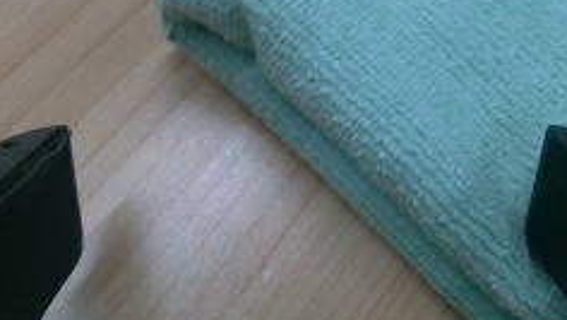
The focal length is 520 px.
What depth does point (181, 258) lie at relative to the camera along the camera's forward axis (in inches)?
4.37

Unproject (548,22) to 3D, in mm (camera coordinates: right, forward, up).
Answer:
(53, 105, 27)

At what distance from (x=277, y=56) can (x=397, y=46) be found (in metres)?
0.025

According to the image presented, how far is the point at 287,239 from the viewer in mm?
114

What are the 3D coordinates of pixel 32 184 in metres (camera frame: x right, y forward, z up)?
(-0.038, 0.078, -0.004)

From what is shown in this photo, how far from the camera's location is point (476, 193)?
0.092 m

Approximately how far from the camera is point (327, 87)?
0.103 meters

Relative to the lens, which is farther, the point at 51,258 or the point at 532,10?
the point at 532,10

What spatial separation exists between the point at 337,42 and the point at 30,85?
0.075 metres

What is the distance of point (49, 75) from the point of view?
4.90 inches

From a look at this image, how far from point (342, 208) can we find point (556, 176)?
46 mm

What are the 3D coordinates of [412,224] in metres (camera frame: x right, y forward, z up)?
(0.027, 0.111, -0.014)

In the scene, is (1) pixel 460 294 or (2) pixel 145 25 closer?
(1) pixel 460 294

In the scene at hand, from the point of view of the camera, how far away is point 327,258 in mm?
112

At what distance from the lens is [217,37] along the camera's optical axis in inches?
4.83

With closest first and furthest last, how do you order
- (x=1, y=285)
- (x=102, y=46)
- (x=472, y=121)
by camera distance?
(x=1, y=285), (x=472, y=121), (x=102, y=46)

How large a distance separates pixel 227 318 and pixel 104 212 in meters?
0.035

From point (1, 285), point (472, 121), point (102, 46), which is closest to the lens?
point (1, 285)

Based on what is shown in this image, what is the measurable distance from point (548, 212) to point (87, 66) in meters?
0.104

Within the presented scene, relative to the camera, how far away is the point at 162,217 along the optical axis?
0.374ft

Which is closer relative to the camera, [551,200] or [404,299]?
[551,200]

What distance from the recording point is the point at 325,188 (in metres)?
0.118

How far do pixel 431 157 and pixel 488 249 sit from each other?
18 millimetres
